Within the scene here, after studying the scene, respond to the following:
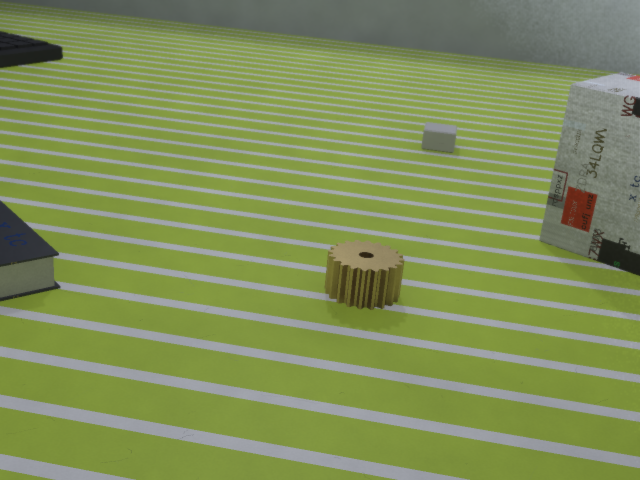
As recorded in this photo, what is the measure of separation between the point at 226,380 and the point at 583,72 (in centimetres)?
81.9

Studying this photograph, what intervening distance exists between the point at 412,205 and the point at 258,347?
200mm

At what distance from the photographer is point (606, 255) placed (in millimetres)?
436

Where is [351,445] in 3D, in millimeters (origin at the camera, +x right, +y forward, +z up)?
(11, 273, -69)

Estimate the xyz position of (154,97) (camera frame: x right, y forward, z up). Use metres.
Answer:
(-0.140, 0.695, 0.121)

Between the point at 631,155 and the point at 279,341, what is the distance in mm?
210

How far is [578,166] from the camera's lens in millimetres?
434

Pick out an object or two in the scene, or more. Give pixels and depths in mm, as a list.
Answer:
- block [439, 137]: 610 mm

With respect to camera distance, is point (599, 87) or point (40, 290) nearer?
point (40, 290)

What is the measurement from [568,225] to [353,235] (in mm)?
117

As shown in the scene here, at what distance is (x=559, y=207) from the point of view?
447 millimetres

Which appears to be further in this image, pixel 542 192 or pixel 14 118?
pixel 14 118

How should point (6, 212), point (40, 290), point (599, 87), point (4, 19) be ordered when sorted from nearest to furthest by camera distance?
1. point (40, 290)
2. point (6, 212)
3. point (599, 87)
4. point (4, 19)

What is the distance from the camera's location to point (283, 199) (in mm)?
489

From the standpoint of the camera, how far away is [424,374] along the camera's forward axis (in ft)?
1.05

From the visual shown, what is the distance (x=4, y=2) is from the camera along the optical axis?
111.9cm

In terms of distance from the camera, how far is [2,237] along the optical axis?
0.36 m

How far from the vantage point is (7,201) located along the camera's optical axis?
44.8 centimetres
